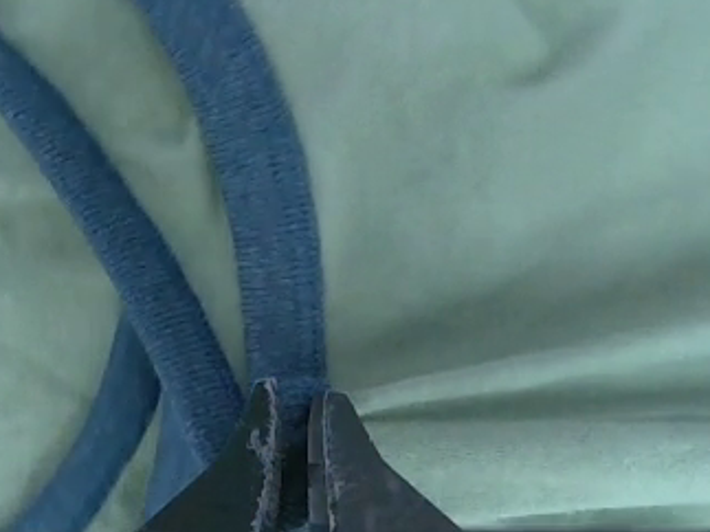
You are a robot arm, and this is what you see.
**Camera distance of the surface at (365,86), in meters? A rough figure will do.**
about 0.18 metres

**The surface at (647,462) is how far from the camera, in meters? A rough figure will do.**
about 0.18 metres

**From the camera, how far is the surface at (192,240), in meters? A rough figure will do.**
about 0.18 metres

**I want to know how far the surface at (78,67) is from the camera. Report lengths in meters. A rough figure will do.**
about 0.18 metres

